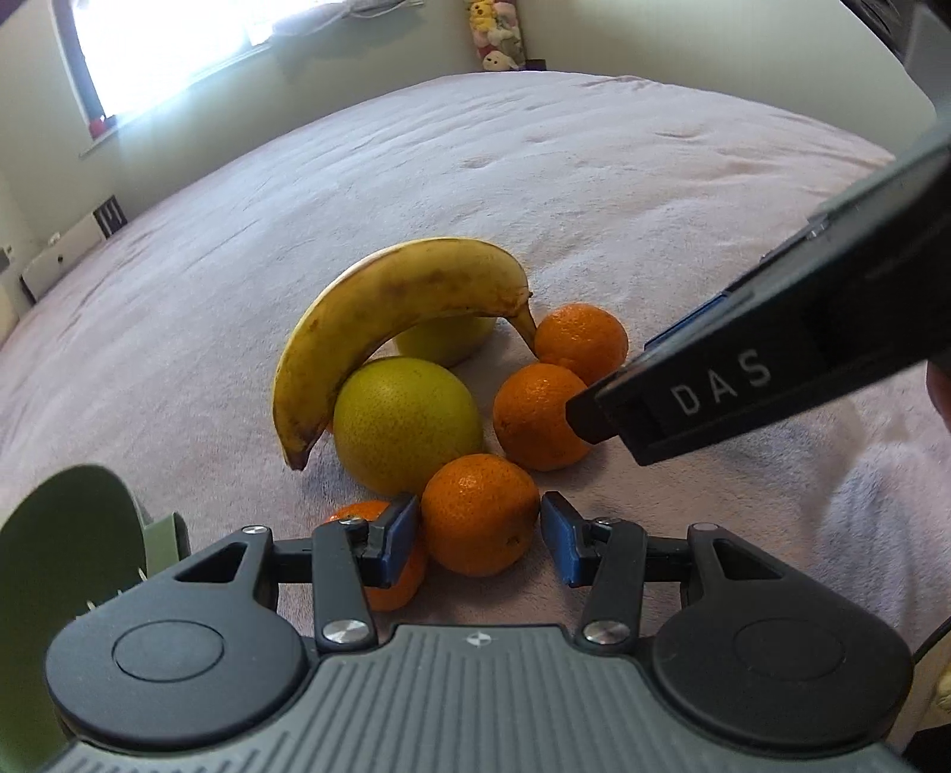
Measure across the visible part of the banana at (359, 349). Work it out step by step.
Physical size ≈ 13.2 cm
Opposite edges: (272, 394), (521, 267)
Size in the image = √((521 − 272)² + (394 − 267)²) = 280 px
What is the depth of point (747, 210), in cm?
30.6
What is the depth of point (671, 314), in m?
0.240
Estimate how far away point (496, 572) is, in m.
0.153
